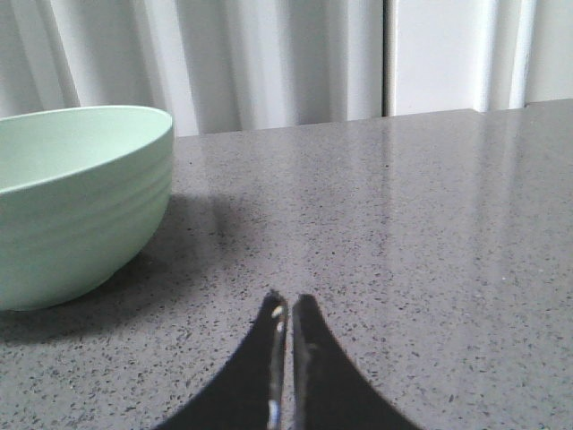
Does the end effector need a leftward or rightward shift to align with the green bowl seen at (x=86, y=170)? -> Left.
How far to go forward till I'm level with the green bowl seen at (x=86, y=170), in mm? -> Approximately 110mm.
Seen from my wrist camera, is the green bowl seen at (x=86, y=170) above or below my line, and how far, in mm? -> Up 12mm.
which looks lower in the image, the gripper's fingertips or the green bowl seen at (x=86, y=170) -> The gripper's fingertips.
